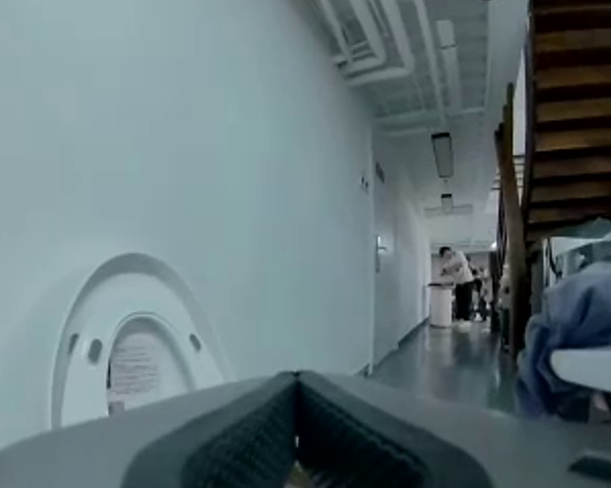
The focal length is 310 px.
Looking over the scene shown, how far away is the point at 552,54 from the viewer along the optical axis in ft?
5.13

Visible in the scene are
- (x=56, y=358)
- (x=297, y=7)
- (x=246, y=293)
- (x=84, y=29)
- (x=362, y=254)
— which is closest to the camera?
(x=56, y=358)

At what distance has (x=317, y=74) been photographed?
1.65 metres

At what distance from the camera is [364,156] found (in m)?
2.40

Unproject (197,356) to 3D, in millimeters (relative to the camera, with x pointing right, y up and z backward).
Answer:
(-228, -242, -617)

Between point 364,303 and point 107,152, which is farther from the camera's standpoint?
point 364,303

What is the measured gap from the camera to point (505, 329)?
2.97m

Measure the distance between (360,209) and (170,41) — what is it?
1711 mm

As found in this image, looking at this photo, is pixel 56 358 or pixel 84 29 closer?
pixel 56 358

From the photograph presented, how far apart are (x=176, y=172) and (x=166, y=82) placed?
255 millimetres

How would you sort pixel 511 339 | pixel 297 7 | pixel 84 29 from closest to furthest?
pixel 84 29 < pixel 297 7 < pixel 511 339

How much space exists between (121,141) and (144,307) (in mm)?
377

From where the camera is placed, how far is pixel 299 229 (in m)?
1.37

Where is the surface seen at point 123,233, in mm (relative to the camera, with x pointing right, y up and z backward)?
(-404, 19, -620)

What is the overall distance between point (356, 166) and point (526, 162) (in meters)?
1.54

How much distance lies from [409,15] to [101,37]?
1889 millimetres

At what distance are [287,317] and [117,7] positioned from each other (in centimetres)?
118.1

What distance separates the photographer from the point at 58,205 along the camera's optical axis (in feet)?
1.59

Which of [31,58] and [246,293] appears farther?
[246,293]

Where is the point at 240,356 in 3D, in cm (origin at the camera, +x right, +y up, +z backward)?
(-20.9, -36.9, -96.4)

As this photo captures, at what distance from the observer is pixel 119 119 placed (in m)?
0.60

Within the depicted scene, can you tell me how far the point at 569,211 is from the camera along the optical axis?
2418mm

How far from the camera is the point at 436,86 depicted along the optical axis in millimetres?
2204
